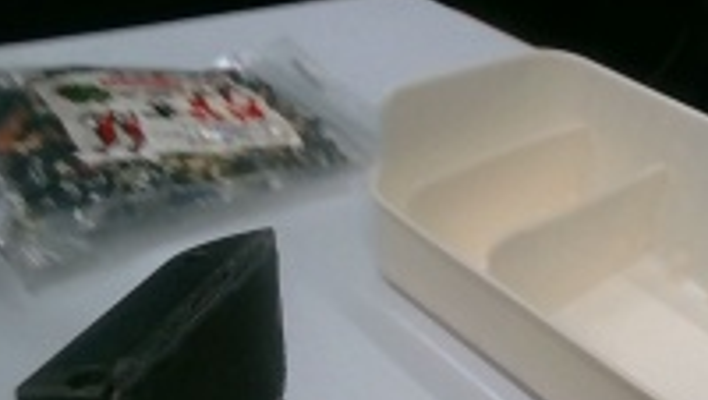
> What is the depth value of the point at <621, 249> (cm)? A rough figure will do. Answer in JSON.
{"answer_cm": 37}
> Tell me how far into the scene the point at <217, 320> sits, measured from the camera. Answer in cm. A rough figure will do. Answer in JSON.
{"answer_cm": 8}
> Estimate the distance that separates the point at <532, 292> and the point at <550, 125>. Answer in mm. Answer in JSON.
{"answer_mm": 115}
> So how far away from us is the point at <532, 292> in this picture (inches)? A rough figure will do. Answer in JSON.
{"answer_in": 13}
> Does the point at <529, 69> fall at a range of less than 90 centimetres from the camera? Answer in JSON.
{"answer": true}
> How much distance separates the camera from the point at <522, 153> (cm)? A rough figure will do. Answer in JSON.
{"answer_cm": 38}
